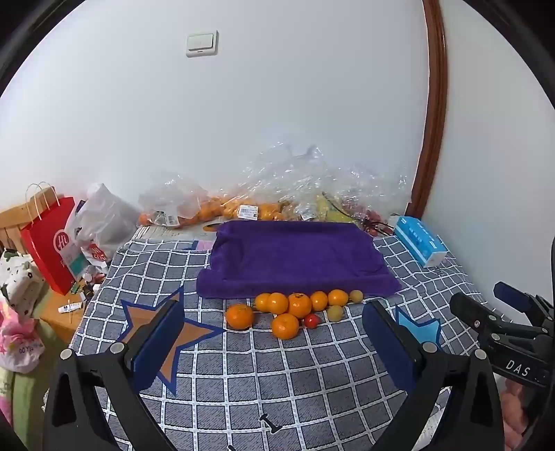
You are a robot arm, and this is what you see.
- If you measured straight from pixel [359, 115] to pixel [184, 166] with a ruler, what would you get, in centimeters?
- 56.0 centimeters
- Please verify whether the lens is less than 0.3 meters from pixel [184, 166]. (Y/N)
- N
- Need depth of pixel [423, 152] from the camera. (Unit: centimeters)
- 61.3 centimeters
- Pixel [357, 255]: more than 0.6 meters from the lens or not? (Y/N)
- N
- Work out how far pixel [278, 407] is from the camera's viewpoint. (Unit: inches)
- 8.1 inches
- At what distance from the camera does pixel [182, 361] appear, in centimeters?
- 24.4 centimeters
